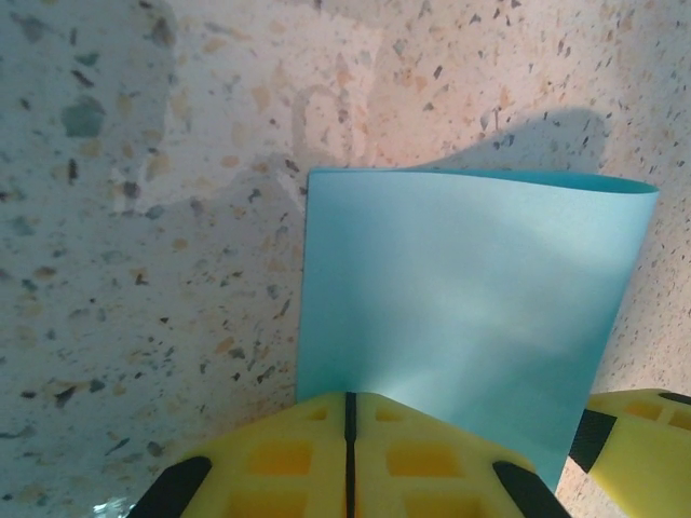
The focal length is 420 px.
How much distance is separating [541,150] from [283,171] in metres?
0.068

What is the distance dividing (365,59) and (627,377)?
0.198 m

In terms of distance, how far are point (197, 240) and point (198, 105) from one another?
0.064 feet

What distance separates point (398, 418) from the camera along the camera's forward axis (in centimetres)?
7.7

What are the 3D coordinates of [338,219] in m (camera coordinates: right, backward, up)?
(-0.001, -0.075, 0.007)

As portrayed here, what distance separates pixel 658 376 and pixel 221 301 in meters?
0.240

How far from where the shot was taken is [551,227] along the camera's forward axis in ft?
0.324

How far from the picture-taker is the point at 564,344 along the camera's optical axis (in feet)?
0.377

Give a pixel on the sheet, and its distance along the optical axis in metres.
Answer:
(464, 291), 0.096 metres

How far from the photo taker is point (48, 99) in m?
0.049

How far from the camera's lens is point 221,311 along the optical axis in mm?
70

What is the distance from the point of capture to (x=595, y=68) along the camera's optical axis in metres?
0.101

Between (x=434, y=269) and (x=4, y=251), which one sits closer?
(x=4, y=251)

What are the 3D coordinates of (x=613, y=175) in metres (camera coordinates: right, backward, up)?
(0.080, -0.123, 0.025)

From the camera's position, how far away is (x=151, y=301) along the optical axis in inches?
2.49

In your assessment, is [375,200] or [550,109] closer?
[375,200]

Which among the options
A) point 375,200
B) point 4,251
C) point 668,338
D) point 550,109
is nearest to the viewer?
point 4,251

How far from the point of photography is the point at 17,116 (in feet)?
0.157
